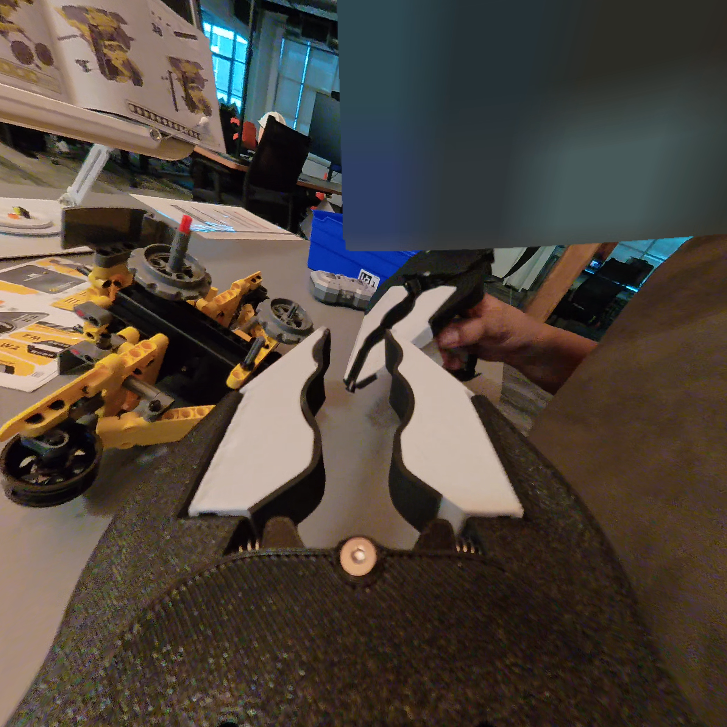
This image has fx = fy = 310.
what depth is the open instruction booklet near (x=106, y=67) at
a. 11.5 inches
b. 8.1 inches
a. 11.5 inches

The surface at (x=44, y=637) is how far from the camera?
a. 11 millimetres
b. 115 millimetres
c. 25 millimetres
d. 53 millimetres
b. 115 millimetres

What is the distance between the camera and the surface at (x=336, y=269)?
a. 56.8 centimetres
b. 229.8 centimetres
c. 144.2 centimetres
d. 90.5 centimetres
a. 56.8 centimetres

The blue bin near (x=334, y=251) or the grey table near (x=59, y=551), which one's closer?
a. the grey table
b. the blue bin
a. the grey table

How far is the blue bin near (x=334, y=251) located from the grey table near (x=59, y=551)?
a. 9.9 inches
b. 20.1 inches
b. 20.1 inches

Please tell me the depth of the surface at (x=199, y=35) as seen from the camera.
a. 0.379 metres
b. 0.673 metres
a. 0.379 metres

